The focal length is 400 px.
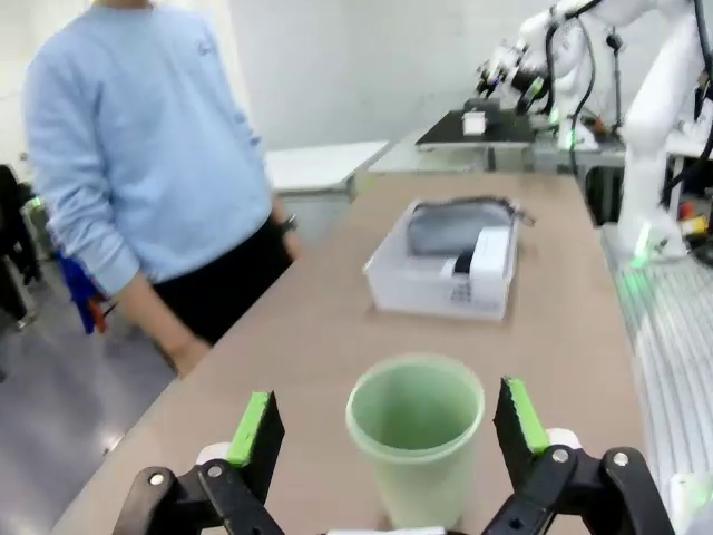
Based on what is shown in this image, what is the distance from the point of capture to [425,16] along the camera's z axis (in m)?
2.629

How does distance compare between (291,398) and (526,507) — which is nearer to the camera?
(526,507)

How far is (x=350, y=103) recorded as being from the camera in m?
3.062

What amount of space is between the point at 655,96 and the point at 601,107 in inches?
83.31

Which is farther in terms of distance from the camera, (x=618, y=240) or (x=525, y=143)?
(x=525, y=143)

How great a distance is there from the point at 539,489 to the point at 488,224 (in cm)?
63.5

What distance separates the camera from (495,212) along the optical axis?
661mm

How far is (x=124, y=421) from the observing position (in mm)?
1601

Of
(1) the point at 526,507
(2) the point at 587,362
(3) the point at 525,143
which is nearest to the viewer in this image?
(1) the point at 526,507

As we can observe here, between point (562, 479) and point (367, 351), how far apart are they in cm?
46.0

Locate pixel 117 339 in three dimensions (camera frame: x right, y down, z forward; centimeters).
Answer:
(-148.7, 40.8, 218.5)

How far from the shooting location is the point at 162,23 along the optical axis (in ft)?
1.764

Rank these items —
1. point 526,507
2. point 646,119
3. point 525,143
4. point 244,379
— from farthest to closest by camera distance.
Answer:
point 525,143 → point 646,119 → point 244,379 → point 526,507

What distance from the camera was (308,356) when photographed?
548 mm

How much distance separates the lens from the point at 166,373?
1.865 m

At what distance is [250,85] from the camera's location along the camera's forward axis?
1.974 meters

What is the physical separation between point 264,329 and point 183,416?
193 mm

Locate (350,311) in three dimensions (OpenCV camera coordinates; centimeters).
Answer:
(-1.0, 5.8, 62.1)

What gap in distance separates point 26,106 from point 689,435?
1109 mm

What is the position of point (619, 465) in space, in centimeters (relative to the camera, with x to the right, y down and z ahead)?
(7.1, 5.1, 8.3)

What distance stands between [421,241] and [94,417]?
1.863 meters

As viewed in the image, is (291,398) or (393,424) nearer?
(393,424)

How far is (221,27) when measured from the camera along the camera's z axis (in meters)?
1.699
